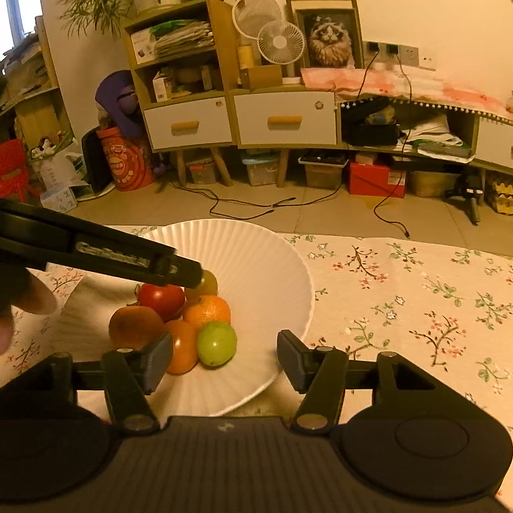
The white ribbed plate at <265, 282> is placed, relative to the orange tomato at <184, 335>, to the right in this shot.
Moving the red tomato at <166, 300> over to the white ribbed plate at <265, 282> requires a horizontal shift in the frame to the right.
